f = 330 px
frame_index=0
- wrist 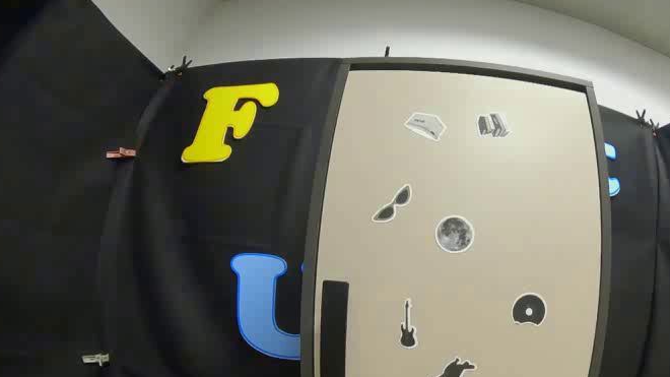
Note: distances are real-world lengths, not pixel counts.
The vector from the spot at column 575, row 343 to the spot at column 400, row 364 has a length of 0.226 metres.
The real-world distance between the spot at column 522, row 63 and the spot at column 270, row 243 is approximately 1.230 metres.
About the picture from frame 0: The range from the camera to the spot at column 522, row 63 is 1.152 metres.
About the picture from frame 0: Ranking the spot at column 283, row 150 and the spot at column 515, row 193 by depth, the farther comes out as the spot at column 283, row 150.
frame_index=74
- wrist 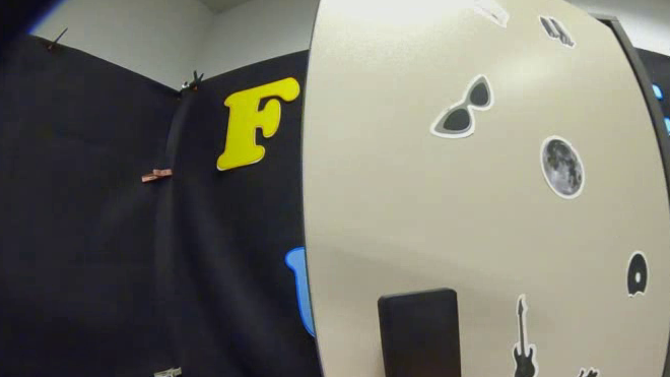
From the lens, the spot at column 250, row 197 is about 1.003 metres away.
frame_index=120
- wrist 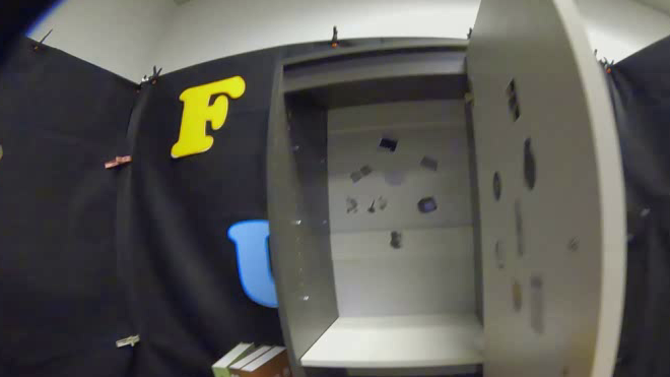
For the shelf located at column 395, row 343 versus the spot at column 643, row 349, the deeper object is the spot at column 643, row 349.
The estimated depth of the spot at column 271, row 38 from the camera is 1.253 metres.
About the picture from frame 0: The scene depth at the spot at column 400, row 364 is 0.332 metres.
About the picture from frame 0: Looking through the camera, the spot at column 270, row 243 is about 0.906 metres away.
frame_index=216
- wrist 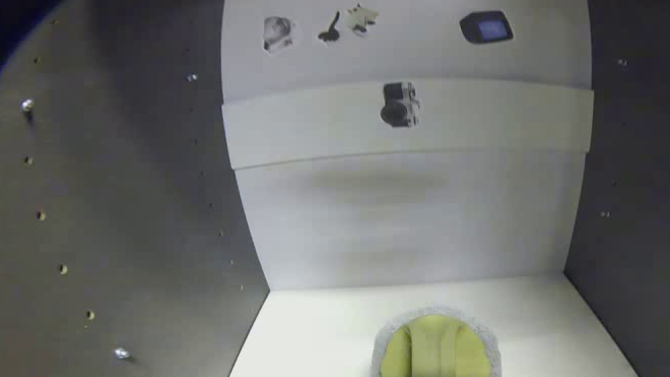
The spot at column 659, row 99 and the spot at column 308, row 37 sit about 0.300 metres from each other.
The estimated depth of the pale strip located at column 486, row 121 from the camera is 0.281 metres.
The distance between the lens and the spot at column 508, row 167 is 0.290 metres.
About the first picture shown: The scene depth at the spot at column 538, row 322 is 0.308 metres.
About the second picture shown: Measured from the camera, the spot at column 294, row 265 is 0.902 metres away.
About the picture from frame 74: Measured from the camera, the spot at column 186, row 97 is 1.247 metres away.
